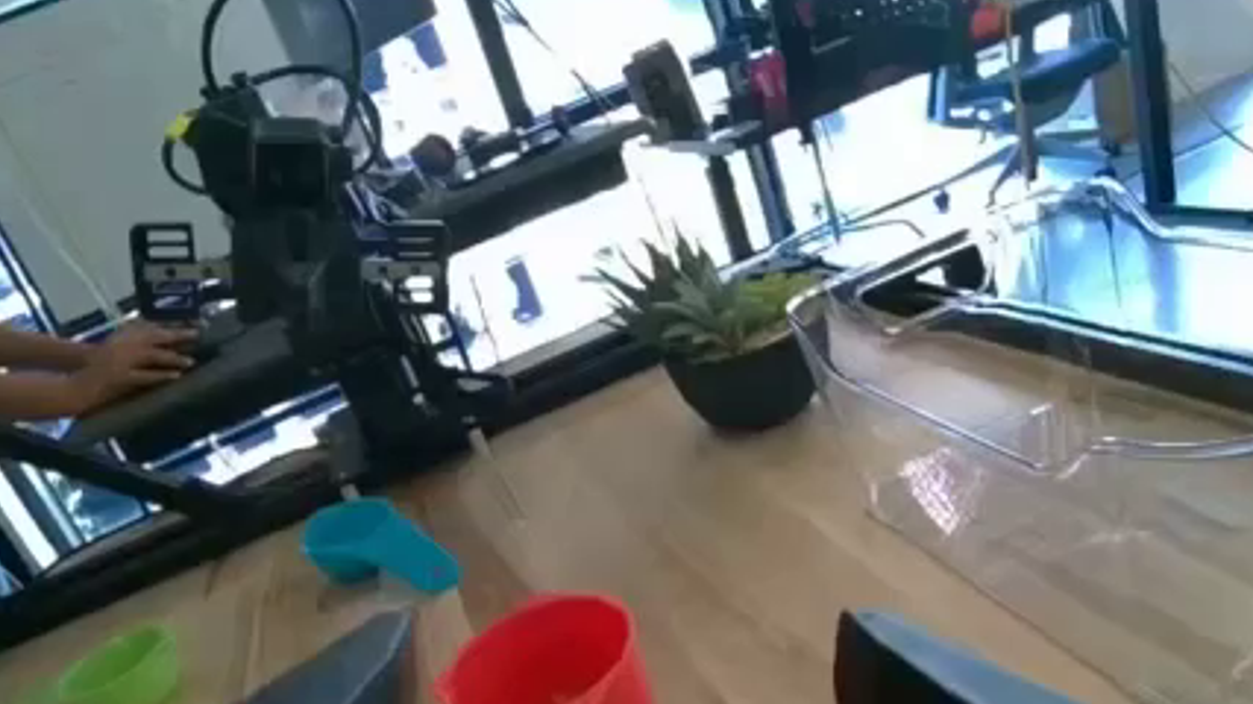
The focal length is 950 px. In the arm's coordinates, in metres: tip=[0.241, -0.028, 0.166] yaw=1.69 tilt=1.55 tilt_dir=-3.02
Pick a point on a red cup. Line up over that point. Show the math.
Red cup: at (559, 649)
Going straight down, the gripper lands: below the picture
Gap right in the picture ≈ -0.057 m
Gap up in the picture ≈ 0.250 m
Picture right, in the arm's axes = (cos(yaw), sin(yaw)) = (cos(1.69), sin(1.69)) = (-0.119, 0.993)
Picture up, in the arm's axes = (-sin(yaw), cos(yaw)) = (-0.993, -0.119)
Move = gap right * picture right + gap up * picture up = -0.057 * (-0.119, 0.993) + 0.250 * (-0.993, -0.119) = (-0.241, -0.086) m
Goal = tip + move = (0.241, -0.028) + (-0.241, -0.086) = (0.000, -0.114) m
Distance to move = sqrt((-0.241)^2 + (-0.086)^2) = 0.256 m
Already lined up (within 0.02 m)? 0.256 >= 0.02, so no
